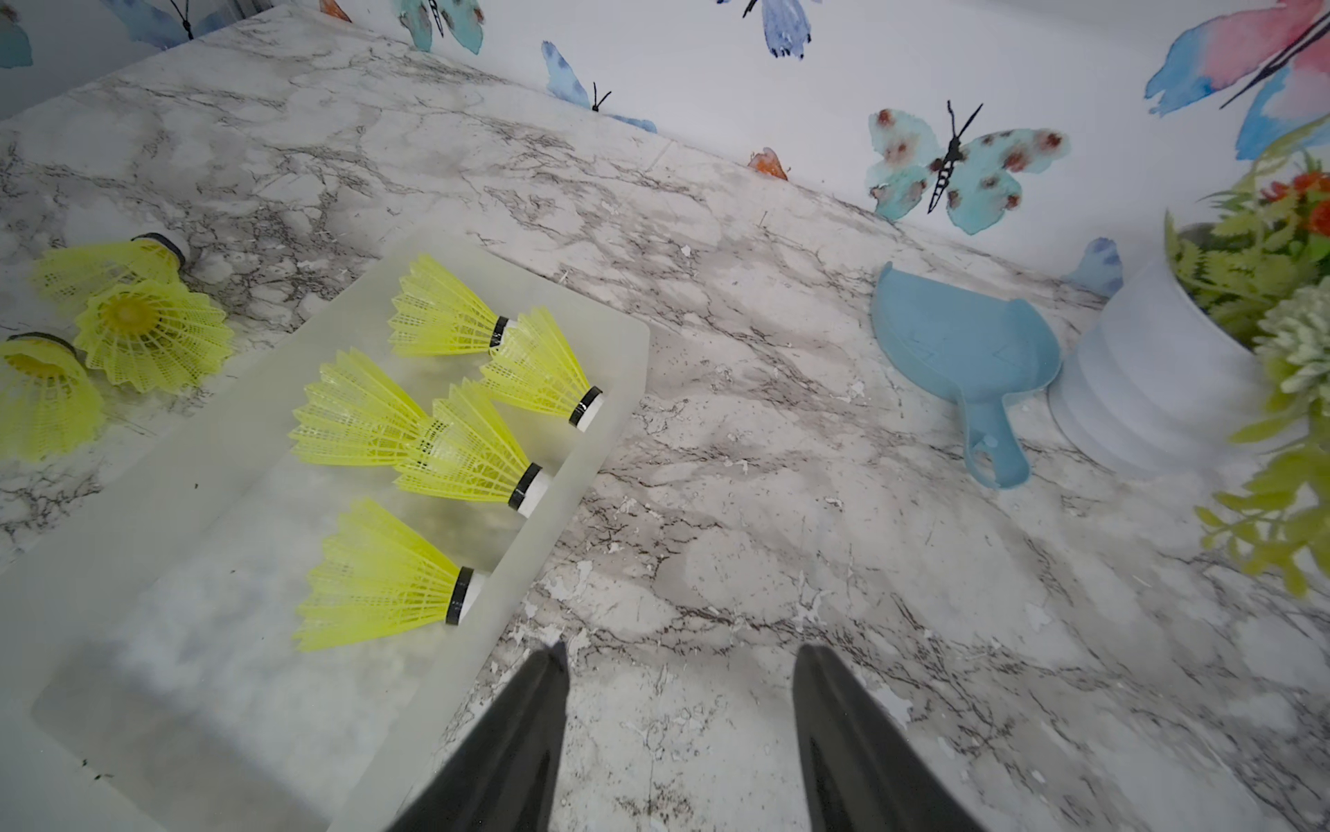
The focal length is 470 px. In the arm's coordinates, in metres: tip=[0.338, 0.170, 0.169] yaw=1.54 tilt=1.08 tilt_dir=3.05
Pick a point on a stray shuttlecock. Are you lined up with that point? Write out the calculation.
Stray shuttlecock: pixel (445, 322)
Going straight down, the gripper lands at: (636, 726)
Gap right in the picture ≈ -0.126 m
Gap up in the picture ≈ 0.189 m
Picture right, in the arm's axes = (cos(yaw), sin(yaw)) = (cos(1.54), sin(1.54)) = (0.031, 1.000)
Picture up, in the arm's axes = (-sin(yaw), cos(yaw)) = (-1.000, 0.031)
Move = gap right · picture right + gap up · picture up = -0.126 · (0.031, 1.000) + 0.189 · (-1.000, 0.031) = (-0.193, -0.120) m
New position = tip + move = (0.338, 0.170) + (-0.193, -0.120) = (0.145, 0.050) m
Length of the move = √((-0.193)² + (-0.120)²) = 0.227 m
Lined up (within 0.02 m)? 0.227 ≥ 0.02, so no
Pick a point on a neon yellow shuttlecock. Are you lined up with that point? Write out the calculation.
Neon yellow shuttlecock: pixel (385, 584)
Going straight down, the gripper lands at: (636, 726)
Gap right in the picture ≈ -0.113 m
Gap up in the picture ≈ 0.046 m
Picture right, in the arm's axes = (cos(yaw), sin(yaw)) = (cos(1.54), sin(1.54)) = (0.031, 1.000)
Picture up, in the arm's axes = (-sin(yaw), cos(yaw)) = (-1.000, 0.031)
Move = gap right · picture right + gap up · picture up = -0.113 · (0.031, 1.000) + 0.046 · (-1.000, 0.031) = (-0.050, -0.112) m
New position = tip + move = (0.338, 0.170) + (-0.050, -0.112) = (0.288, 0.058) m
Length of the move = √((-0.050)² + (-0.112)²) = 0.123 m
Lined up (within 0.02 m)? 0.123 ≥ 0.02, so no
